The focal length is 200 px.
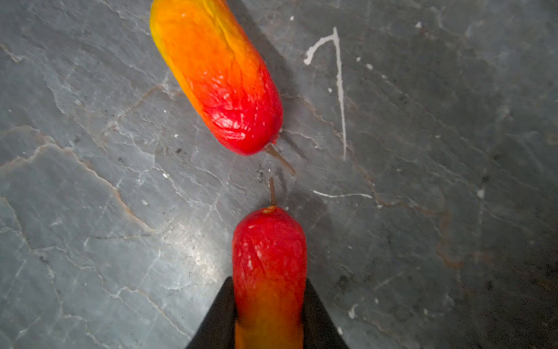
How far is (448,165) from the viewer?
10.7 centimetres

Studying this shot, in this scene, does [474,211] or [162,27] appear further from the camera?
[474,211]

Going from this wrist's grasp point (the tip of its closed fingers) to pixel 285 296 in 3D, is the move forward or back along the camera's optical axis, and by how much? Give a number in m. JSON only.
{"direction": "back", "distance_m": 0.024}

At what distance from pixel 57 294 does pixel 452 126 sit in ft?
0.804

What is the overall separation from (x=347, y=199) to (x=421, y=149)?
0.156ft

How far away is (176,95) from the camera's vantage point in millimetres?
112

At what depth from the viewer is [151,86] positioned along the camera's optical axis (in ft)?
0.370

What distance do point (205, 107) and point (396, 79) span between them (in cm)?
10.3

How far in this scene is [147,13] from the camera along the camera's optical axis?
113mm

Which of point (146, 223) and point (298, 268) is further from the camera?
point (146, 223)

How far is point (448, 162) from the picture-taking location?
0.349 ft

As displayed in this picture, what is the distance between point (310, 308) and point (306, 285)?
12 millimetres

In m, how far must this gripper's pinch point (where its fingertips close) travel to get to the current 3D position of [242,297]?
0.025

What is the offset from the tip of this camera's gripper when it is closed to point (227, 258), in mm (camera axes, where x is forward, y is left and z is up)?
(17, 23, 4)

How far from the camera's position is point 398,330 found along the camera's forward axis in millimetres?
108

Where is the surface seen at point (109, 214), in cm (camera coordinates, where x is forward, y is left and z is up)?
(11.5, 9.4, -2.3)

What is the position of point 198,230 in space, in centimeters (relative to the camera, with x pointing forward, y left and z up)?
(11.2, 4.1, -3.1)

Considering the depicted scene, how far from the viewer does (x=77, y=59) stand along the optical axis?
115 millimetres

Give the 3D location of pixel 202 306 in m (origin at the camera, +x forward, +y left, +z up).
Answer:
(0.113, 0.039, -0.072)

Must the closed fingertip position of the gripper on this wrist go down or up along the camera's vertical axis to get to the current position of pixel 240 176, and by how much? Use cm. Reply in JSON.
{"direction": "up", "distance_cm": 4.9}

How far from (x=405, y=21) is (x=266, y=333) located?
6.08 inches

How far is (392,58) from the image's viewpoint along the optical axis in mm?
107

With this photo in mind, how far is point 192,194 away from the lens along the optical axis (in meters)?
0.112

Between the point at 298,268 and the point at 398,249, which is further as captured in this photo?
the point at 398,249

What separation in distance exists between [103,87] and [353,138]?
5.78 inches
